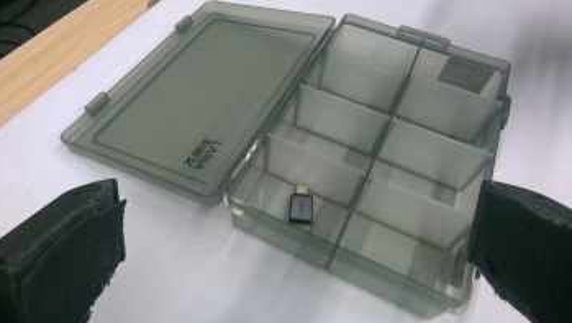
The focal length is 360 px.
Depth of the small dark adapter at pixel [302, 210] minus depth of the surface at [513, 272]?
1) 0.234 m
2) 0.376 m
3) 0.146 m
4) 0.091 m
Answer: 3
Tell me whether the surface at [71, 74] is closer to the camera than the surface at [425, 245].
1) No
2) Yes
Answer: 1
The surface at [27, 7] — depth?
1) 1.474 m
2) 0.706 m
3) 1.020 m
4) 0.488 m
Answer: 1
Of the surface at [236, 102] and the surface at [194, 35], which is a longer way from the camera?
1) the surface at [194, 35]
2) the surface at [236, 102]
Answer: 1
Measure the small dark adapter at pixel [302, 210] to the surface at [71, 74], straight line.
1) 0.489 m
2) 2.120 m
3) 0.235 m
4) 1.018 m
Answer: 3
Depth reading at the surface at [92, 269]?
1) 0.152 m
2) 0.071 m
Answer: 2
